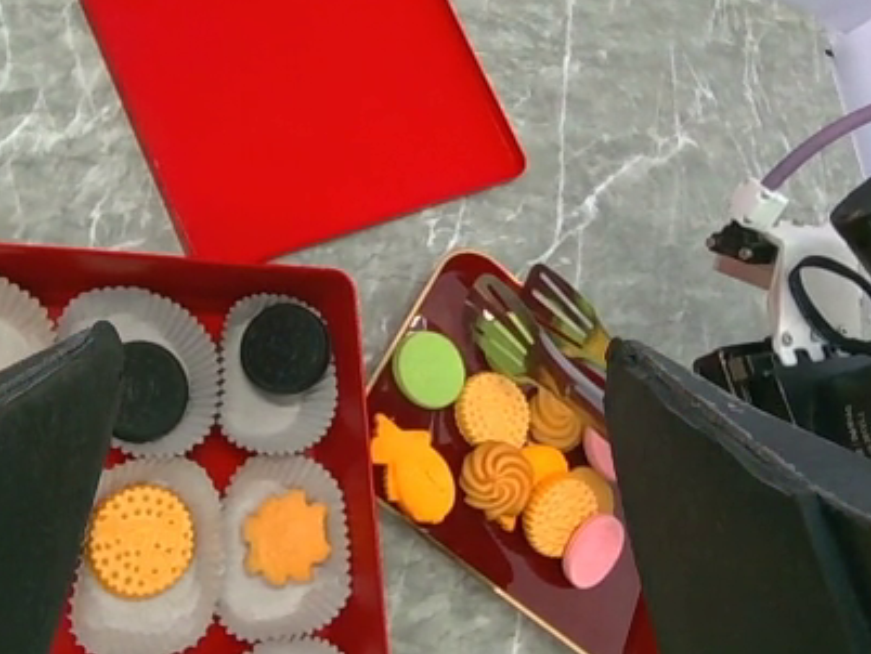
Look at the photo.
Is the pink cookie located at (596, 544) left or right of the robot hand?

right

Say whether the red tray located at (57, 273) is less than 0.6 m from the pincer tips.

yes

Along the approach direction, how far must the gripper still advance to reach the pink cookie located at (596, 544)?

98 mm

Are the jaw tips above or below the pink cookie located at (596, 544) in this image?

above

